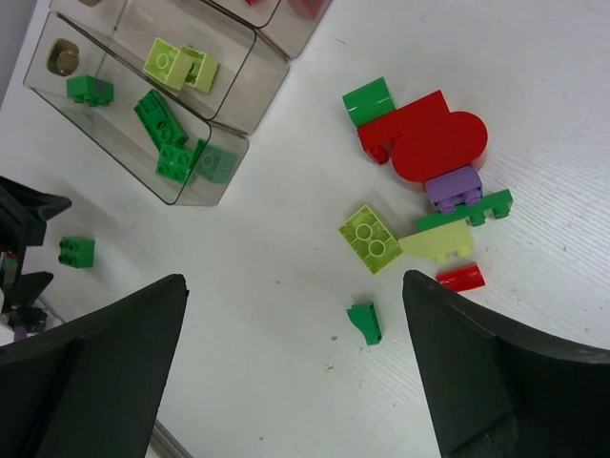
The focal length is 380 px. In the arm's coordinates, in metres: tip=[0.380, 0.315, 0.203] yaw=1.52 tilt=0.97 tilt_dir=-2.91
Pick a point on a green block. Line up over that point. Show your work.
Green block: pixel (365, 233)
Spot straight below the gripper: (375, 263)
Error right in the picture ≈ -0.007 m
Error up in the picture ≈ 0.025 m
Picture right, in the arm's axes = (cos(yaw), sin(yaw)) = (cos(1.52), sin(1.52)) = (0.051, 0.999)
Picture up, in the arm's axes = (-sin(yaw), cos(yaw)) = (-0.999, 0.051)
Move = error right · picture right + error up · picture up = -0.007 · (0.051, 0.999) + 0.025 · (-0.999, 0.051) = (-0.025, -0.006) m
New position = tip + move = (0.380, 0.315) + (-0.025, -0.006) = (0.355, 0.309) m
Distance to move = √((-0.025)² + (-0.006)²) = 0.026 m
Lined up before moving (within 0.02 m)? 0.026 ≥ 0.02, so no
